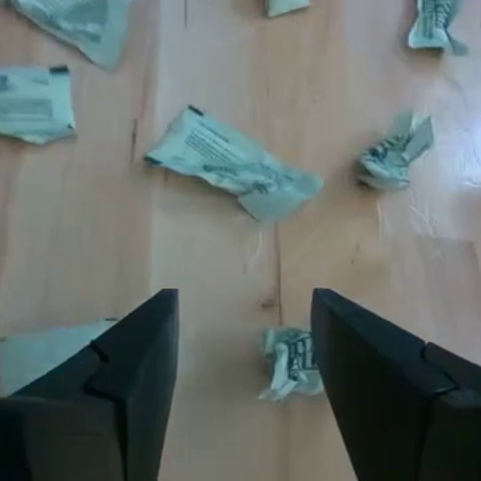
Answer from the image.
Sweeping right in the camera image, does the gripper travel toward or away from the pale green-and-white packet at (10, 100)? Format: JSON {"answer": "away from"}
Rotate the picture 90 degrees clockwise: which edge, top or bottom, is the pale green-and-white packet at (10, 100) now closer to? Format: JSON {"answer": "top"}
